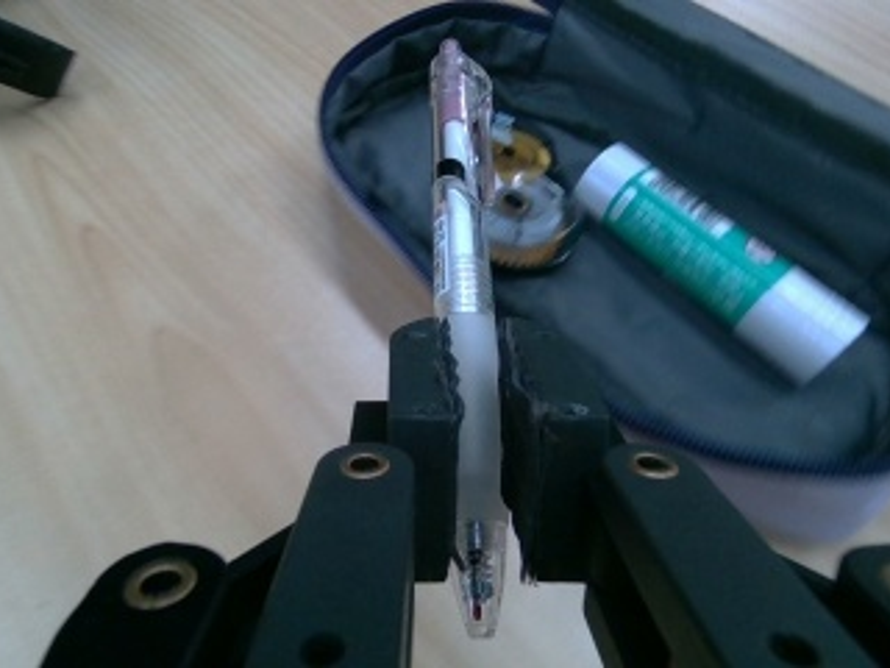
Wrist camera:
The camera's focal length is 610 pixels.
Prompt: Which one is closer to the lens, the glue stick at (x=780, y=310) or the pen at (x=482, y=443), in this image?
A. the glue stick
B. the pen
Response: B.

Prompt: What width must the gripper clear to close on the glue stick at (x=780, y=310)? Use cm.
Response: 2.5 cm

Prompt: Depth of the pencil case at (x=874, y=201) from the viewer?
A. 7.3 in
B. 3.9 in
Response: A.

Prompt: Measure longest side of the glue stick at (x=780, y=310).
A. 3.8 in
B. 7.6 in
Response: A.

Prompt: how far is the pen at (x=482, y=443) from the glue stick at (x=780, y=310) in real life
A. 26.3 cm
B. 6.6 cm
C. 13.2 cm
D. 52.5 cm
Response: C.

